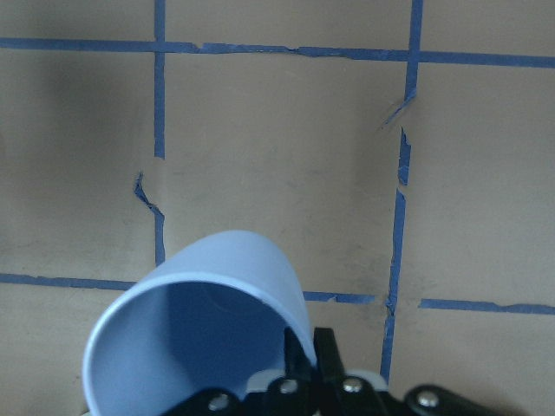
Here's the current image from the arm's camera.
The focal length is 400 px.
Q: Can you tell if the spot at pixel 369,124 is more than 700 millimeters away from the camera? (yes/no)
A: no
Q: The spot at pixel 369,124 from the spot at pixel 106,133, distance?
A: Just about 254 millimeters.
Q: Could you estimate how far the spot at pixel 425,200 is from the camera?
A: Approximately 386 millimeters.
